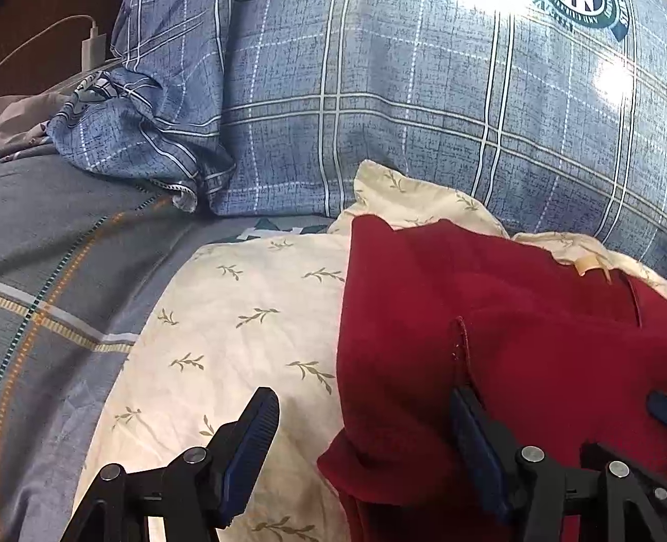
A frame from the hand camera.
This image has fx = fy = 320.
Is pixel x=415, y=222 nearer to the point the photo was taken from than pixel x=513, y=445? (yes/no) no
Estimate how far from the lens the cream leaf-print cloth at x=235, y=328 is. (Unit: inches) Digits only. 7.3
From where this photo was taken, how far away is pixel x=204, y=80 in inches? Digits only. 10.2
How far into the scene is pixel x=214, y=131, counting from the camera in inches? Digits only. 10.8
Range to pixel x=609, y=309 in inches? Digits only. 7.5
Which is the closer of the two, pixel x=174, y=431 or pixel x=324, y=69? pixel x=174, y=431
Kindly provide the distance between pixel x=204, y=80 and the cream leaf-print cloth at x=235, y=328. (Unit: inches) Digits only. 9.8
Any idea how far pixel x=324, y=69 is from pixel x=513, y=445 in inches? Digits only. 12.3
